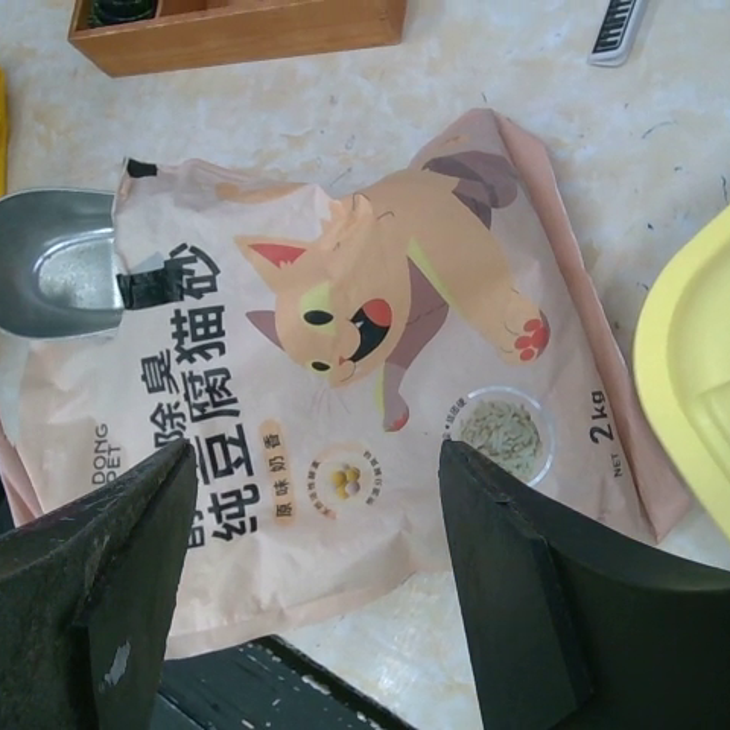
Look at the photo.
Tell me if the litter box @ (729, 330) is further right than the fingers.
Yes.
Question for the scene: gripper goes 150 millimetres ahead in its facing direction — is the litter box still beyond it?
No.
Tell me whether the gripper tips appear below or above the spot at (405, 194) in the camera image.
In the camera image, the gripper tips are below the spot at (405, 194).
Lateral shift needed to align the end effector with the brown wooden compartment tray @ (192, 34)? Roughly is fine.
100 millimetres left or so.
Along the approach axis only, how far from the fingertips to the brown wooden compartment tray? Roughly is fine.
Roughly 384 millimetres.
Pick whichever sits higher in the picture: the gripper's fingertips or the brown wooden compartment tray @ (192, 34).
In the picture, the brown wooden compartment tray @ (192, 34) appears higher than the gripper's fingertips.
